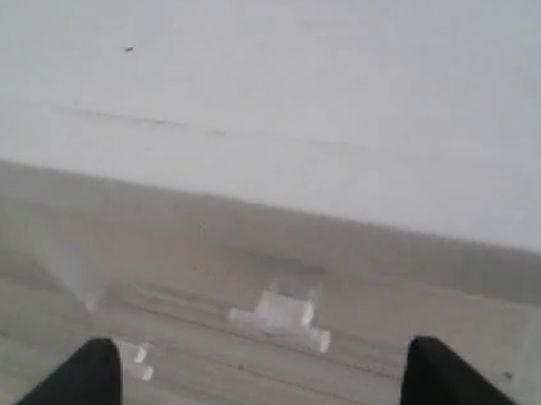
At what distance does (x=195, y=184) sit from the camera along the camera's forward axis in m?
0.138

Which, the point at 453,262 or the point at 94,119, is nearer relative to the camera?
the point at 453,262

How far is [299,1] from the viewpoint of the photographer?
177 mm

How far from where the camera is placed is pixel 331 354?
21.3 centimetres

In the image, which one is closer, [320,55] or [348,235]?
[348,235]

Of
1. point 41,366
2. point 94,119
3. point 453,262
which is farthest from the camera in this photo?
point 41,366

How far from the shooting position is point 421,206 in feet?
0.401

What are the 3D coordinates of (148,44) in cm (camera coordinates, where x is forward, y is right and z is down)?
(17.9, -3.4, -4.5)

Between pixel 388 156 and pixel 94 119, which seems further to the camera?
pixel 94 119

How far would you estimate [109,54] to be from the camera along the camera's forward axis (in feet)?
0.591

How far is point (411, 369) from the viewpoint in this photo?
113 mm

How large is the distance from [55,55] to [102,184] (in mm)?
57

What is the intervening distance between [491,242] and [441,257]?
11 millimetres

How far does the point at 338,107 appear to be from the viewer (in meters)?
0.147

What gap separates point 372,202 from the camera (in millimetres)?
125

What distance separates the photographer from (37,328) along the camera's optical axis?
0.319 m

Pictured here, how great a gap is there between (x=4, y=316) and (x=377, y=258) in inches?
10.05

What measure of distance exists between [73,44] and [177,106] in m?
0.050

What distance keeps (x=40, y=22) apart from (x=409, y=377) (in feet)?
0.518

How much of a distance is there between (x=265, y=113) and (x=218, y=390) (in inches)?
6.66

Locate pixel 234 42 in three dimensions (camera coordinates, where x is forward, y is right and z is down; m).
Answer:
(0.171, -0.010, -0.043)

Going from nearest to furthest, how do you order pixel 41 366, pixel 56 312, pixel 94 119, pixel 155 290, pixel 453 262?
1. pixel 453 262
2. pixel 94 119
3. pixel 155 290
4. pixel 56 312
5. pixel 41 366

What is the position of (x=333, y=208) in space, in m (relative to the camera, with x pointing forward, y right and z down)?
(0.126, 0.012, 0.001)
